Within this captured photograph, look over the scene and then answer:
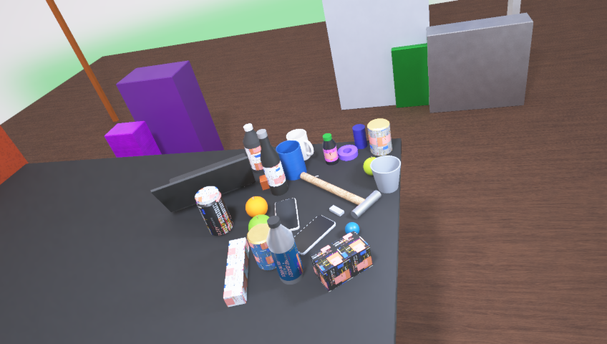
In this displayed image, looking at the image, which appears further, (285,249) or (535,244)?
(535,244)

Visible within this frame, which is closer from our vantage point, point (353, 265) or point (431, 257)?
point (353, 265)

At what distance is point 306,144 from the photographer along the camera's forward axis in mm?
1441

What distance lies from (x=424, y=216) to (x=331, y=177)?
1004 millimetres

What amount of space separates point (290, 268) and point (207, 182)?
449 millimetres

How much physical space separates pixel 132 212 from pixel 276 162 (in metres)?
0.577

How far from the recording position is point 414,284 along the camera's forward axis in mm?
1838

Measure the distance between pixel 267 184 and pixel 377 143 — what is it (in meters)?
0.396

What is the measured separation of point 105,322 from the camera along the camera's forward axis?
105.7cm

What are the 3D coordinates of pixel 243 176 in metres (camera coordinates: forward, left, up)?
(1.347, 0.199, -0.016)

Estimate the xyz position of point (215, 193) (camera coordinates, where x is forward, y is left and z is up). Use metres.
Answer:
(1.167, 0.256, -0.063)

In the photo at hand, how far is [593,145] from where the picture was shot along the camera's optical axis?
2.322 meters

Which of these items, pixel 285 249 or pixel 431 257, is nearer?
pixel 285 249

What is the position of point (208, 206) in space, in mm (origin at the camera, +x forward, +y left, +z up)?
(1160, 273, -100)

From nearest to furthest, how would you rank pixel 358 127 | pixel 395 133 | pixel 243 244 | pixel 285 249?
pixel 285 249
pixel 243 244
pixel 358 127
pixel 395 133

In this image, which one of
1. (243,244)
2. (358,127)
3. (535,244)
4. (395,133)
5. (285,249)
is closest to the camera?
(285,249)

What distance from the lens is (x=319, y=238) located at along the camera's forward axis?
44.31 inches

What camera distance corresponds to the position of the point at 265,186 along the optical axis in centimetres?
136.8

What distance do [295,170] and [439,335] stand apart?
914mm

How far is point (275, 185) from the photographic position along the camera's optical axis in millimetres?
1308

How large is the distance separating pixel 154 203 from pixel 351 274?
81.0cm

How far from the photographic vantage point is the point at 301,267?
3.366ft

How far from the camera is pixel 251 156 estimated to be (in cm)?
142.2
